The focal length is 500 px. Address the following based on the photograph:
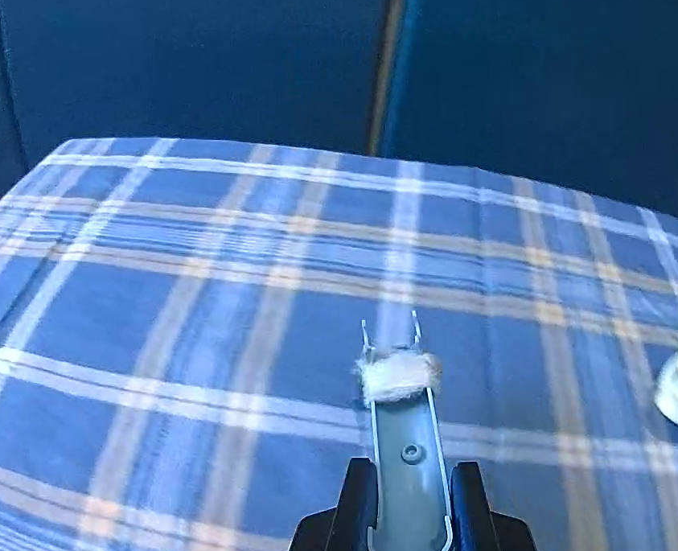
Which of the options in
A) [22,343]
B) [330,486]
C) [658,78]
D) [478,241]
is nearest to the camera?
[330,486]

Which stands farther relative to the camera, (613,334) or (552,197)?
(552,197)

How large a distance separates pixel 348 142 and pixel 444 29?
0.139 meters

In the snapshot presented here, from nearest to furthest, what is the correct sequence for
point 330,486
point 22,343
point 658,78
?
point 330,486
point 22,343
point 658,78

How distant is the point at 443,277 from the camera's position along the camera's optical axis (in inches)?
8.30

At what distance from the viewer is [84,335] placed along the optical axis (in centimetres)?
17.9

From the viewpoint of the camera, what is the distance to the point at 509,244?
230 mm

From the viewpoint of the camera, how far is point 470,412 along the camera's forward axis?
0.161m

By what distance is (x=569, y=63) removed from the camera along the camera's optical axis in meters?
0.390

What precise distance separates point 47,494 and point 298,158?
0.703 ft

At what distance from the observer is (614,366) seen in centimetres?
17.8

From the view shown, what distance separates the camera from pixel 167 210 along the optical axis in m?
0.240

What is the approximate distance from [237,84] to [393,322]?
1.043 ft

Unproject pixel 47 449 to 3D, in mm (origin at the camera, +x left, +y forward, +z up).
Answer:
(102, 141, -54)

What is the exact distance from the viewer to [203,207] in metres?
0.242

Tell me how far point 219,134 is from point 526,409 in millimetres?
384

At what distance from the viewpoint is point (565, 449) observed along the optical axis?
14.9cm

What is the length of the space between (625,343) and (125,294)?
0.214 m

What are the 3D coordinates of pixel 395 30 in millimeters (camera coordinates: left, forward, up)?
(-40, 388, 211)

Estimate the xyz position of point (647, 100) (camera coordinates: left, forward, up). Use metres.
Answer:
(-0.293, 0.403, 0.187)

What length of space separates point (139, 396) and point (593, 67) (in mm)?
444

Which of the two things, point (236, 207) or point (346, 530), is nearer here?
point (346, 530)

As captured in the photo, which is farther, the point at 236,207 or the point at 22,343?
the point at 236,207
